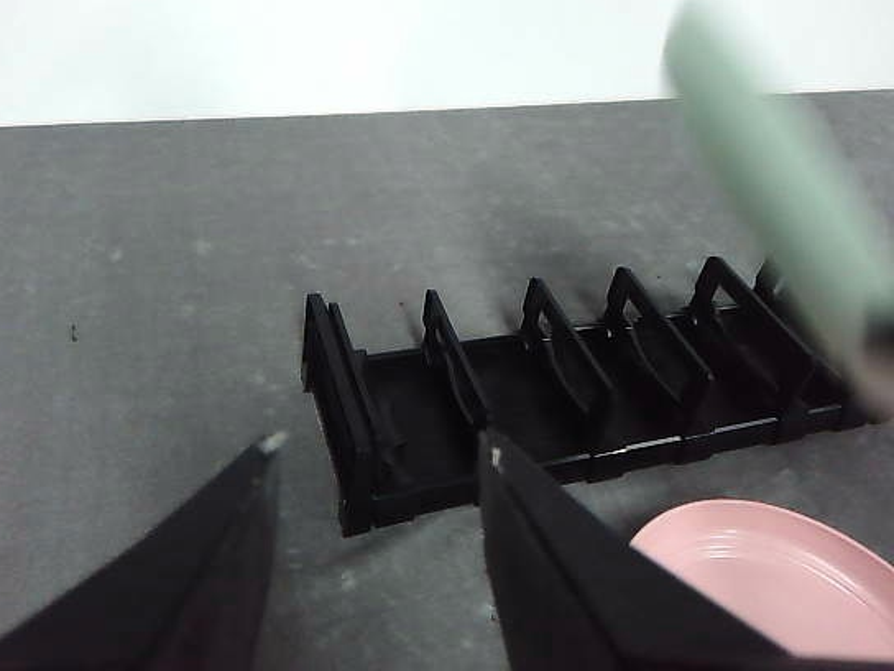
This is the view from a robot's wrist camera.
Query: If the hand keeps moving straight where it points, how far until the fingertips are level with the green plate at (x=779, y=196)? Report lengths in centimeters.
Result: 17.1 cm
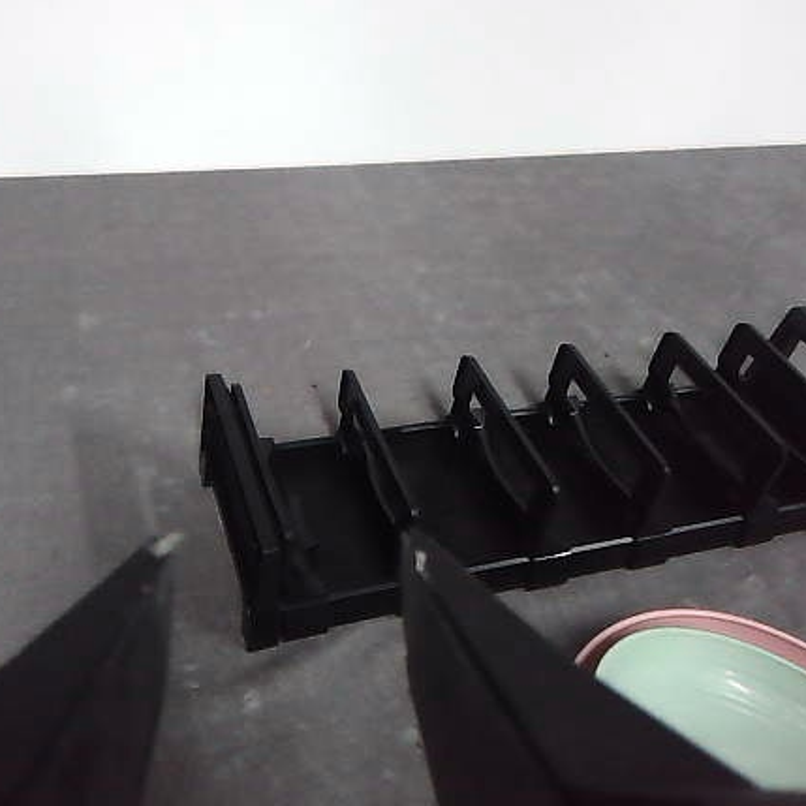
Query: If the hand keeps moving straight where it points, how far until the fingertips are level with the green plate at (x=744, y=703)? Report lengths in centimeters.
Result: 23.4 cm
